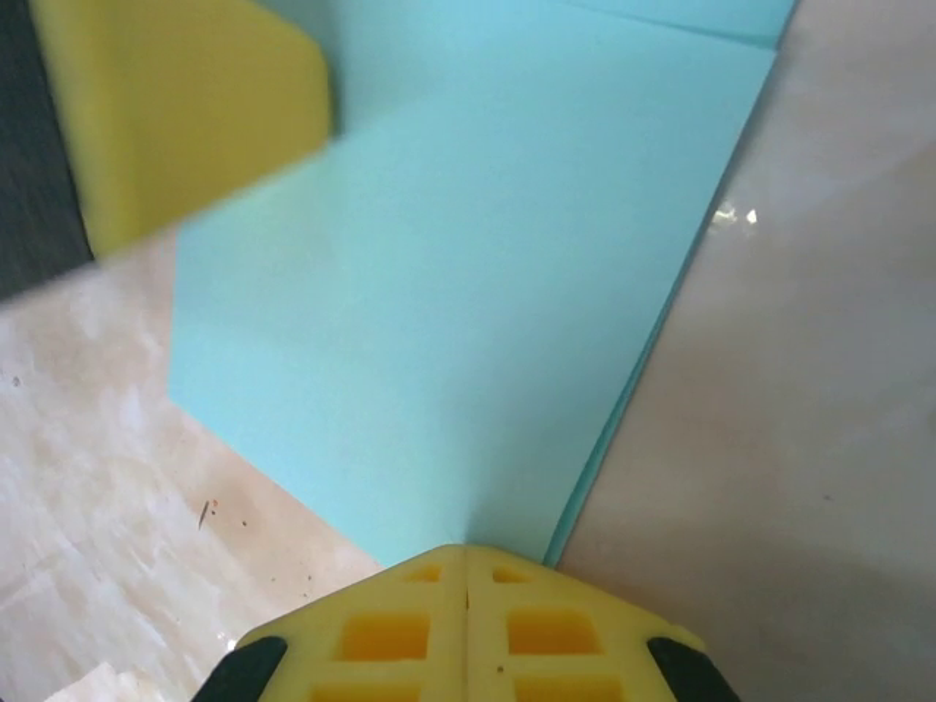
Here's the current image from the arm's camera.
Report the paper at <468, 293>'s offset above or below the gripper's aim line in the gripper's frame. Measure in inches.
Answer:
1.8 inches up
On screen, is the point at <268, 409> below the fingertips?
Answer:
No
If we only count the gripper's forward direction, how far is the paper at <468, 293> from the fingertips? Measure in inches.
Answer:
0.4 inches
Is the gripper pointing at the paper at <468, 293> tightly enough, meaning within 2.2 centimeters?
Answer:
No
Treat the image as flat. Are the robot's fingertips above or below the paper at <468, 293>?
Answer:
Below
